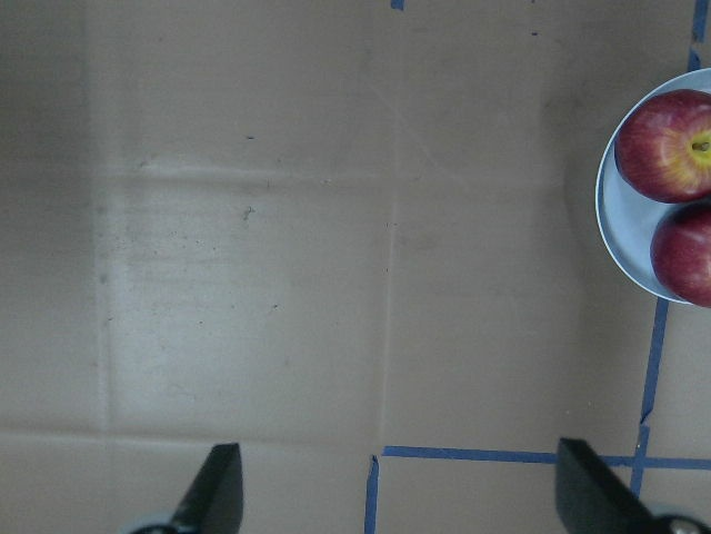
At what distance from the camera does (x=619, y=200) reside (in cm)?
41.3

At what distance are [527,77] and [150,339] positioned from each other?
15.04 inches

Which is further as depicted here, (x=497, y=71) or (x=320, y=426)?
(x=320, y=426)

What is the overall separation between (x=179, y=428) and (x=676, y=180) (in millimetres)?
443

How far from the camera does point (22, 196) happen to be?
428 mm

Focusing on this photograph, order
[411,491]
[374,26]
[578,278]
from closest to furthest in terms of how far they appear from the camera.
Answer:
[374,26] → [578,278] → [411,491]

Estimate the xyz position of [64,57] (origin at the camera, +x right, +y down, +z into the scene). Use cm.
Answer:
(-23.9, -16.6, 41.0)

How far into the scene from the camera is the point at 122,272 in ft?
1.432

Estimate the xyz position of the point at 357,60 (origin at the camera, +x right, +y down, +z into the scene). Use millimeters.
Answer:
(-4, -161, 407)

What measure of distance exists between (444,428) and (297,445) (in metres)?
0.132

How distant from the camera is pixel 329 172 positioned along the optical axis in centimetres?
42.1

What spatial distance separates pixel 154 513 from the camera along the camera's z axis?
472 mm

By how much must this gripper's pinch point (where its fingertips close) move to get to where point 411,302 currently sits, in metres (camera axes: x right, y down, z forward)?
(0.031, -0.027, 0.277)

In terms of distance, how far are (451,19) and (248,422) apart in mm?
377

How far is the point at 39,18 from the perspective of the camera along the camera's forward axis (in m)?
0.406

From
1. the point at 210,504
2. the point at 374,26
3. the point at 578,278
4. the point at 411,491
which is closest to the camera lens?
the point at 210,504

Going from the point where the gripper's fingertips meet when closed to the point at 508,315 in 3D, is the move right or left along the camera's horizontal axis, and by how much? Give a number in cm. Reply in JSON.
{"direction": "right", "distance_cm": 11.3}

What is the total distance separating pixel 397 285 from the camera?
0.435m

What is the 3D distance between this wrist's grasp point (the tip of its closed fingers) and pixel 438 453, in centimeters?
32.2

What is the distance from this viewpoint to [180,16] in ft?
1.327

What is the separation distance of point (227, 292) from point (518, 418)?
0.906 feet

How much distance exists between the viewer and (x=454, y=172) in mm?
419

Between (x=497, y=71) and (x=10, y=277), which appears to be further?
(x=10, y=277)

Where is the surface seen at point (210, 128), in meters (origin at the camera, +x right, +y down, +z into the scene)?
(-0.123, -0.110, 0.417)

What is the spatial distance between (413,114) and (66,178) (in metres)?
0.292

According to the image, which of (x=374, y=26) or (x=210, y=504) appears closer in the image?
(x=210, y=504)

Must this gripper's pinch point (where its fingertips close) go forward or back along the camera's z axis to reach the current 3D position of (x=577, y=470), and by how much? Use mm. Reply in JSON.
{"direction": "back", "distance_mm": 29}
